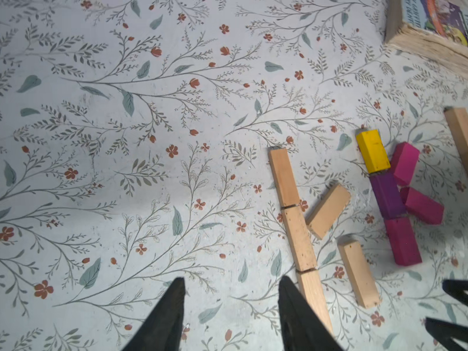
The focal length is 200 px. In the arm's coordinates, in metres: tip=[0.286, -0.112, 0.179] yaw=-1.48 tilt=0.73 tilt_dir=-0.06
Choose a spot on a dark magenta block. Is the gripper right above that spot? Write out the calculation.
Dark magenta block: pixel (426, 208)
Spot straight below the gripper: (213, 250)
Gap right in the image ≈ 0.310 m
Gap up in the image ≈ 0.048 m
Image right, in the arm's axes = (cos(yaw), sin(yaw)) = (cos(-1.48), sin(-1.48)) = (0.091, -0.996)
Image up, in the arm's axes = (-sin(yaw), cos(yaw)) = (0.996, 0.091)
Move = gap right × image right + gap up × image up = 0.310 × (0.091, -0.996) + 0.048 × (0.996, 0.091) = (0.076, -0.304) m
New position = tip + move = (0.286, -0.112) + (0.076, -0.304) = (0.362, -0.416) m
Length of the move = √(0.076² + (-0.304)²) = 0.313 m
Lined up (within 0.02 m)? 0.313 ≥ 0.02, so no
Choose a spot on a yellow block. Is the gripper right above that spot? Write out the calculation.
Yellow block: pixel (369, 143)
Spot straight below the gripper: (213, 250)
Gap right in the image ≈ 0.233 m
Gap up in the image ≈ 0.140 m
Image right, in the arm's axes = (cos(yaw), sin(yaw)) = (cos(-1.48), sin(-1.48)) = (0.091, -0.996)
Image up, in the arm's axes = (-sin(yaw), cos(yaw)) = (0.996, 0.091)
Move = gap right × image right + gap up × image up = 0.233 × (0.091, -0.996) + 0.140 × (0.996, 0.091) = (0.161, -0.219) m
New position = tip + move = (0.286, -0.112) + (0.161, -0.219) = (0.447, -0.331) m
Length of the move = √(0.161² + (-0.219)²) = 0.272 m
Lined up (within 0.02 m)? 0.272 ≥ 0.02, so no
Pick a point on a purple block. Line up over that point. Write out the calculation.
Purple block: pixel (383, 183)
Spot straight below the gripper: (213, 250)
Gap right in the image ≈ 0.247 m
Gap up in the image ≈ 0.083 m
Image right, in the arm's axes = (cos(yaw), sin(yaw)) = (cos(-1.48), sin(-1.48)) = (0.091, -0.996)
Image up, in the arm's axes = (-sin(yaw), cos(yaw)) = (0.996, 0.091)
Move = gap right × image right + gap up × image up = 0.247 × (0.091, -0.996) + 0.083 × (0.996, 0.091) = (0.105, -0.238) m
New position = tip + move = (0.286, -0.112) + (0.105, -0.238) = (0.391, -0.350) m
Length of the move = √(0.105² + (-0.238)²) = 0.260 m
Already lined up (within 0.02 m)? 0.260 ≥ 0.02, so no
